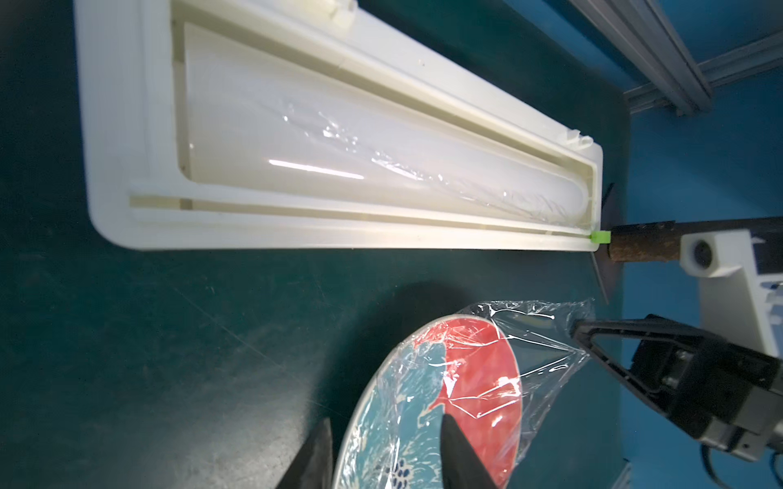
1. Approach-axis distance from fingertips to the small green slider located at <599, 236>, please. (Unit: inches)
6.5 inches or so.
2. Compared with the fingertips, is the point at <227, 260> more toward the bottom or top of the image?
The point at <227, 260> is nearer the top of the image than the fingertips.
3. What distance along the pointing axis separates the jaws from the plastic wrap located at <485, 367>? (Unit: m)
It's 0.124 metres.
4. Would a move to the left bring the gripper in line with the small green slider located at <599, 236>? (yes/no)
no
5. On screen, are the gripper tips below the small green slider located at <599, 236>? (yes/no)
Yes.
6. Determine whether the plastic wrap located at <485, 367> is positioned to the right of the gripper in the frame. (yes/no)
yes
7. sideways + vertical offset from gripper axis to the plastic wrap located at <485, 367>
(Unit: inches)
Shift 3.6 inches right and 4.5 inches down.
